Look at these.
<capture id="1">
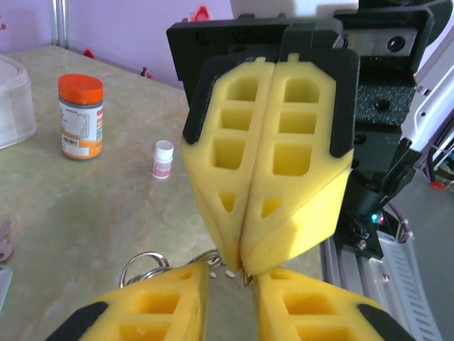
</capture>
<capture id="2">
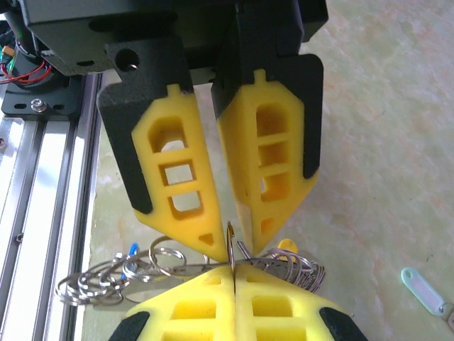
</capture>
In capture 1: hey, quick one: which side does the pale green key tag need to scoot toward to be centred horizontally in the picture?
right
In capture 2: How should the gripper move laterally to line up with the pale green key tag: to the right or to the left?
right
